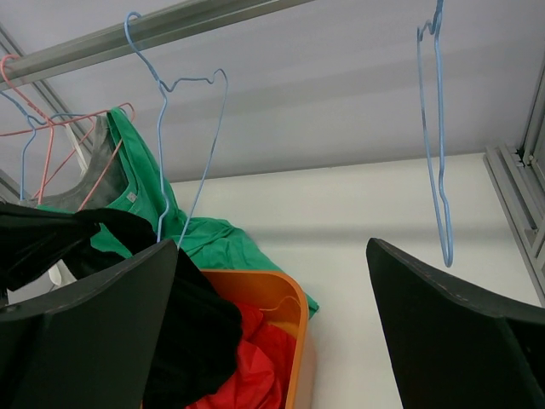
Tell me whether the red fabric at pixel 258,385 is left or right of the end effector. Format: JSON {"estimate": "left"}
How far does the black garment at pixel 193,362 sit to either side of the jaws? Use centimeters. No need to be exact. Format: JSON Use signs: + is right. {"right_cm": -10}
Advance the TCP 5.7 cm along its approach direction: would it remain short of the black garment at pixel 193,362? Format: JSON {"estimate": false}
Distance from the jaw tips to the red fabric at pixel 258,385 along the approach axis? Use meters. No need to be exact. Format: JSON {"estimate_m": 0.02}
